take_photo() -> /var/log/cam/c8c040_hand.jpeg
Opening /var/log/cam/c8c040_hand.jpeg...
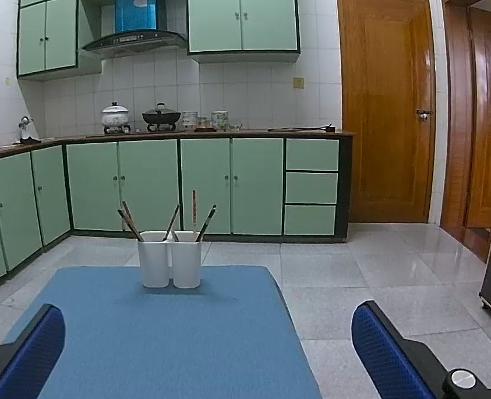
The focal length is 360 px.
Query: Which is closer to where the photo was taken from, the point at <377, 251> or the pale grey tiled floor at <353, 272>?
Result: pale grey tiled floor at <353, 272>
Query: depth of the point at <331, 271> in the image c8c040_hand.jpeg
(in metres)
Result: 2.12
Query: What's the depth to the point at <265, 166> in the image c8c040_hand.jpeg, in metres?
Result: 2.48
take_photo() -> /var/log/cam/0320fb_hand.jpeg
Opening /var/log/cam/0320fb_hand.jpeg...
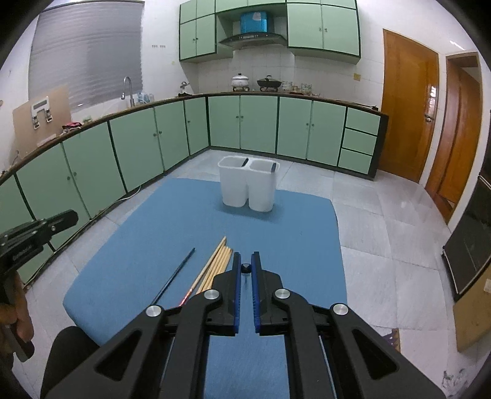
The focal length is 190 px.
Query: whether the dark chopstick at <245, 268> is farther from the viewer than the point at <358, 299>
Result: no
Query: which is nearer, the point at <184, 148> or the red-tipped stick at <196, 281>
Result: red-tipped stick at <196, 281>
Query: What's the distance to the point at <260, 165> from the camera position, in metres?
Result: 0.49
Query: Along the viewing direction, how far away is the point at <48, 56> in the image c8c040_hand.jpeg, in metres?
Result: 2.47
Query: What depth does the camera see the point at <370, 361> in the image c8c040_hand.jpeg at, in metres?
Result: 0.10
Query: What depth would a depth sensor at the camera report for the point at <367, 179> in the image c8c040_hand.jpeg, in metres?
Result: 3.01
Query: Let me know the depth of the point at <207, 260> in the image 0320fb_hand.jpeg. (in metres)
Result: 0.38
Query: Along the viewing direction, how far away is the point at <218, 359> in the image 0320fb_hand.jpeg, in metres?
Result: 0.22
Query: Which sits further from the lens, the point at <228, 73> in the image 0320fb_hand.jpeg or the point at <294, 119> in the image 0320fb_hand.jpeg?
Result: point at <228, 73> in the image 0320fb_hand.jpeg
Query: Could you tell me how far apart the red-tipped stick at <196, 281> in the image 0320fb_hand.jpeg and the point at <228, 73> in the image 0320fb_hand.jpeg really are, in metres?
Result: 2.90
